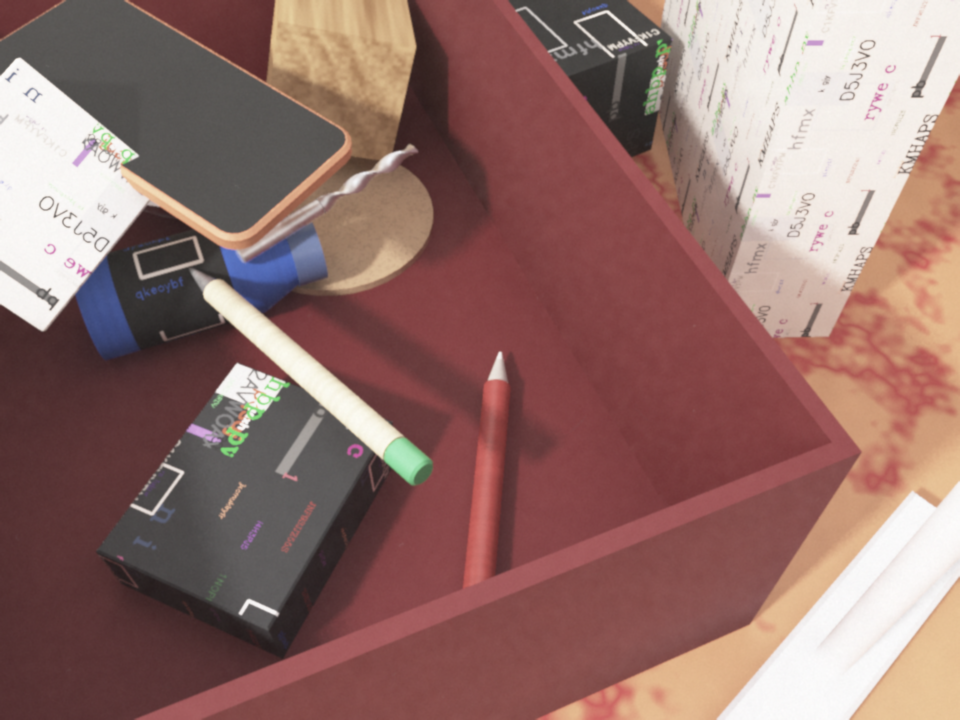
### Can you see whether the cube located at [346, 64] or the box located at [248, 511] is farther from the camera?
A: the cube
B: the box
A

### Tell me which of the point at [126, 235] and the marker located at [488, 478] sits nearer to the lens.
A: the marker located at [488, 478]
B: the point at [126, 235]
A

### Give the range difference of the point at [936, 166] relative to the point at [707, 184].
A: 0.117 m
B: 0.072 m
B

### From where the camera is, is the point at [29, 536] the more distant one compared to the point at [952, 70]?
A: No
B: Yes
B

